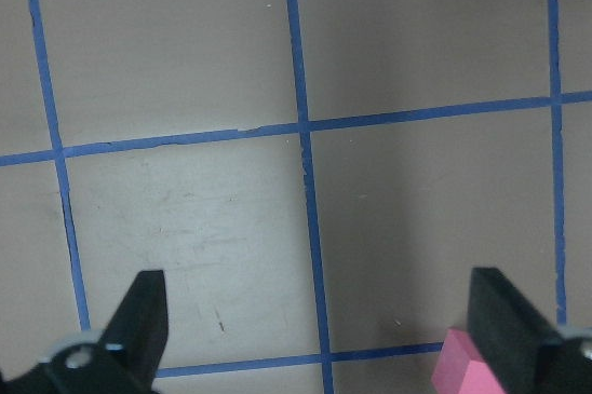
From the wrist cam's point of view, where is the pink cube near (478, 390) relative to the gripper's aim, horizontally and vertically?
16 centimetres to the right, 22 centimetres down
Along the gripper's forward direction, how far do the fingertips have left to the pink cube near (478, 390)?
25 centimetres
